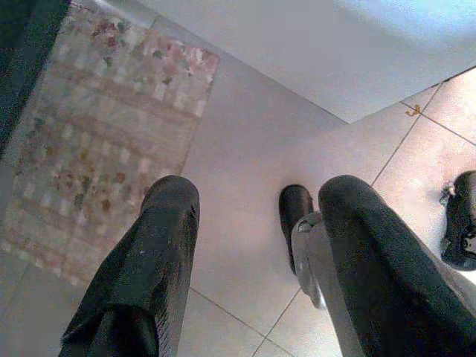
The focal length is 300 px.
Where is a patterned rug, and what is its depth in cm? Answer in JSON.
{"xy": [113, 111], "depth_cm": 65.0}
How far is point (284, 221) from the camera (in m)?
0.59
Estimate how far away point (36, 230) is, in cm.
69.9
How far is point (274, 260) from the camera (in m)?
0.63
